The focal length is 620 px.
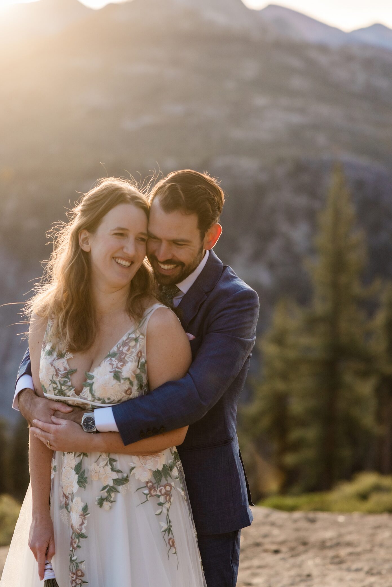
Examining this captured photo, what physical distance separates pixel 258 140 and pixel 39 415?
6215 cm

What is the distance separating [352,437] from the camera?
29061 millimetres

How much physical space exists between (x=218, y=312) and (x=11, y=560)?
146cm

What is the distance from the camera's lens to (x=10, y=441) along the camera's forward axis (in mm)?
30584

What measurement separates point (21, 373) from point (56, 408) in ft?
1.25

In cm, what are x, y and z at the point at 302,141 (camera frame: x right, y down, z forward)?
(1033, -1469, 6130)

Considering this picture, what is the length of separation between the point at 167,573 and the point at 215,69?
82.1 metres

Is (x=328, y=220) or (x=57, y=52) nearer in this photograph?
(x=328, y=220)

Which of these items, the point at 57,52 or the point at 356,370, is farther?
the point at 57,52

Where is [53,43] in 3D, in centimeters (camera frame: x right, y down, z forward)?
(-1731, -3036, 7644)

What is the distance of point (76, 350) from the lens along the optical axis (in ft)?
8.09

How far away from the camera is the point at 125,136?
63.7 m

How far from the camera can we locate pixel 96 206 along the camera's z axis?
2.52 meters

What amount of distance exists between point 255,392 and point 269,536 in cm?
2537

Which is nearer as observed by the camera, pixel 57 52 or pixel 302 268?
pixel 302 268

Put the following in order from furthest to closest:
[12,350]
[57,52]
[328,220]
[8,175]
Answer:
[57,52]
[12,350]
[328,220]
[8,175]

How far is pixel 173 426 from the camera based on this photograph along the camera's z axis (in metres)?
2.32

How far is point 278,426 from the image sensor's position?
103 ft

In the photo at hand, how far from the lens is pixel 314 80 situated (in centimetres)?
7847

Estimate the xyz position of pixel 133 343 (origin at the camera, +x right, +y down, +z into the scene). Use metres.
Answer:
(-0.24, 0.19, 2.42)

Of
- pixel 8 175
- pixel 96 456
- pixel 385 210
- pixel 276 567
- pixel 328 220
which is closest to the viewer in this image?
pixel 96 456

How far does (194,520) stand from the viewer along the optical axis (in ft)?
8.87

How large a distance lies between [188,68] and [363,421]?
206ft
